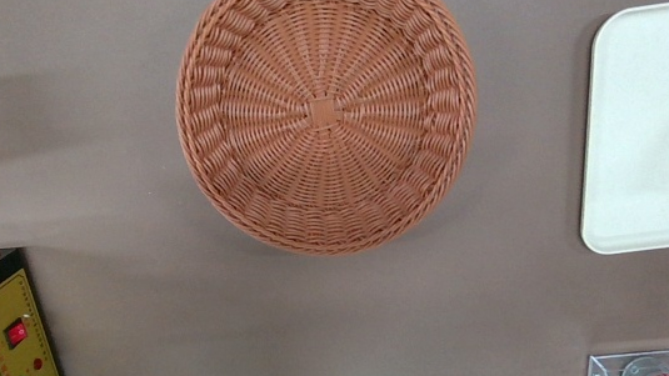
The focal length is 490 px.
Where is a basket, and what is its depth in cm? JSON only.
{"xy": [326, 94], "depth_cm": 50.4}
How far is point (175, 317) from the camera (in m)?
0.621
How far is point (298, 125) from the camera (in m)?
0.518
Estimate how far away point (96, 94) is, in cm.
52.5
